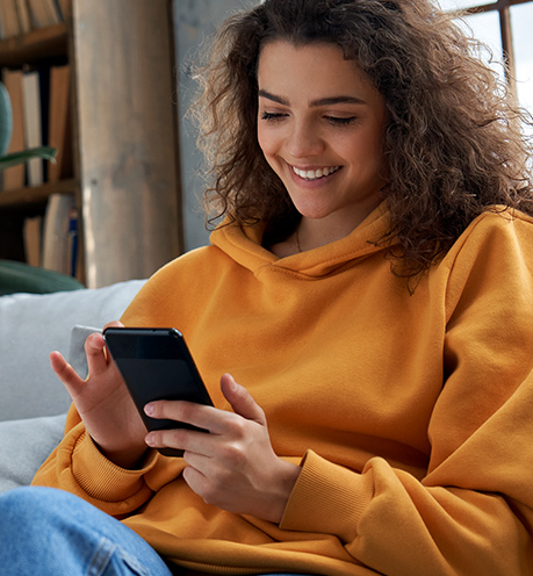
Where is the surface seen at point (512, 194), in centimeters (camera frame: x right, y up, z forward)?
(34, 13, 108)

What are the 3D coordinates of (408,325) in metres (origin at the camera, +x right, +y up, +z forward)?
(0.18, -0.05, 0.97)

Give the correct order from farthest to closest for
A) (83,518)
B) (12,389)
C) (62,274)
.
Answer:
1. (62,274)
2. (12,389)
3. (83,518)

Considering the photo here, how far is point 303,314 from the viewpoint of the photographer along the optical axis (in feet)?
3.42

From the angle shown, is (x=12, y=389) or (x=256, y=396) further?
(x=12, y=389)

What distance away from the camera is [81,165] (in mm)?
2155

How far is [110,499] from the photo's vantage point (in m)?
1.00

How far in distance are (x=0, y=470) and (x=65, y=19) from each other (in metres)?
1.47

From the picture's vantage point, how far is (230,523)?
2.92 ft

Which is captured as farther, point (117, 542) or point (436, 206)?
point (436, 206)

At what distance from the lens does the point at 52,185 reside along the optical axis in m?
2.28

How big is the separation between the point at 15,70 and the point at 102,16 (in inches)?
19.8

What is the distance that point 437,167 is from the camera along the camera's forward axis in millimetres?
1036

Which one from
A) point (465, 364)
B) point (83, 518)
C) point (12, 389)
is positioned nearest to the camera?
point (83, 518)

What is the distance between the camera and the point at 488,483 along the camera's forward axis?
79cm

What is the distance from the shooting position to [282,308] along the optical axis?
106 cm

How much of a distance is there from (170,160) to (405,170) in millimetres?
1428

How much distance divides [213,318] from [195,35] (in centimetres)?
142

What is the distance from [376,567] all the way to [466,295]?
349 mm

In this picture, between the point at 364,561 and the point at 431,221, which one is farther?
the point at 431,221

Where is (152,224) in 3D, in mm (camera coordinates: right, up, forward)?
(-340, 189, 2306)

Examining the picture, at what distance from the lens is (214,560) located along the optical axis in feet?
2.75

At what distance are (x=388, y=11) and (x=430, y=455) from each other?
59 cm
